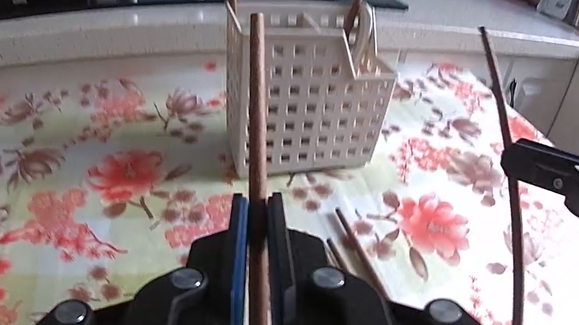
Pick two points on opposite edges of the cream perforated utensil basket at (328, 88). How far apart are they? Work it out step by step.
Actual span ≈ 16.3 cm
Edges: (310, 2), (310, 169)
Span in pixels = 169 - 2 = 167 px
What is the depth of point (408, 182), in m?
0.363
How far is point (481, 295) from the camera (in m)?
0.243
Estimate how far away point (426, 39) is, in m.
0.528
